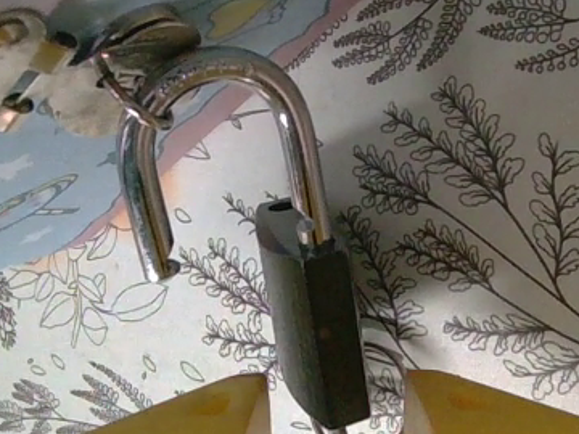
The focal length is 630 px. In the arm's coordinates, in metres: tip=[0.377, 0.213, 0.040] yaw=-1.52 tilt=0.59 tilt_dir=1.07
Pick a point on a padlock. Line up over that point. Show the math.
Padlock: at (312, 325)
Where the gripper would land: (341, 399)
Gap right in the image ≈ -0.003 m
Gap up in the image ≈ 0.012 m
Image right, in the arm's axes = (cos(yaw), sin(yaw)) = (cos(-1.52), sin(-1.52)) = (0.051, -0.999)
Image up, in the arm's axes = (-sin(yaw), cos(yaw)) = (0.999, 0.051)
Move = gap right · image right + gap up · image up = -0.003 · (0.051, -0.999) + 0.012 · (0.999, 0.051) = (0.012, 0.004) m
Target = tip + move = (0.377, 0.213) + (0.012, 0.004) = (0.389, 0.217) m
Distance to move = √(0.012² + 0.004²) = 0.013 m
Already lined up (within 0.02 m)? 0.013 < 0.02, so yes
